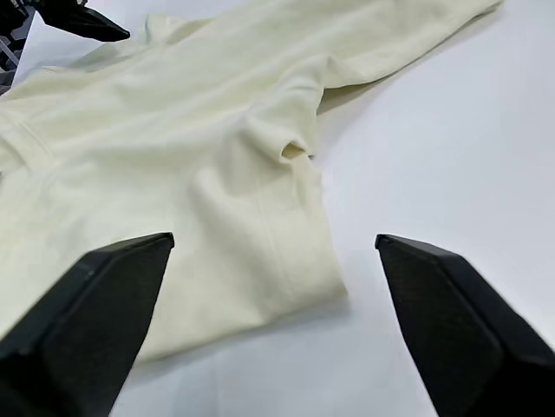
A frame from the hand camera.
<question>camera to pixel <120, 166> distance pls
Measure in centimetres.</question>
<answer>17.8</answer>
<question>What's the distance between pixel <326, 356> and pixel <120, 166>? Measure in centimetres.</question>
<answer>17.1</answer>
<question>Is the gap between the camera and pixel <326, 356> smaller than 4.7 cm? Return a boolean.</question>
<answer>False</answer>
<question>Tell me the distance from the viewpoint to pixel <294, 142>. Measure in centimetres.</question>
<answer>14.2</answer>
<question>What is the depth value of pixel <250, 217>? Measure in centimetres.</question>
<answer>13.1</answer>
